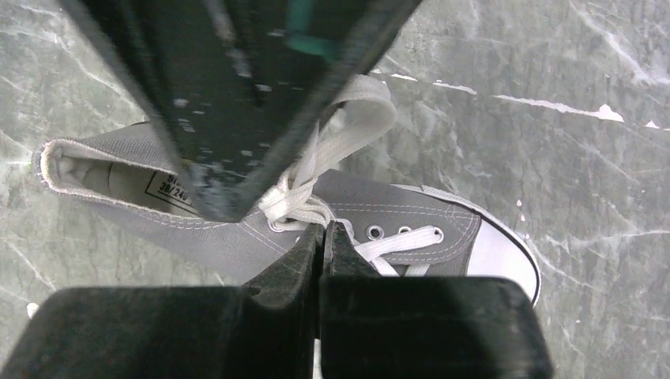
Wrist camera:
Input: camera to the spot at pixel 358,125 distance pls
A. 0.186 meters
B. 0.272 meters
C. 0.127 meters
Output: C
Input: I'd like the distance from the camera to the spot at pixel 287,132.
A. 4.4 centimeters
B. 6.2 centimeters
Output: B
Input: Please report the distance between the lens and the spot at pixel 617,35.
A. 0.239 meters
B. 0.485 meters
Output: A
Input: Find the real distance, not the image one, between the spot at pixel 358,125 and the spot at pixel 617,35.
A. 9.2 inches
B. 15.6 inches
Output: A
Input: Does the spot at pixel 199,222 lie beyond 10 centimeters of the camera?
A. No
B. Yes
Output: B
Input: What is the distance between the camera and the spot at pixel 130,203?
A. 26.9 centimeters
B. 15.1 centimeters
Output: B
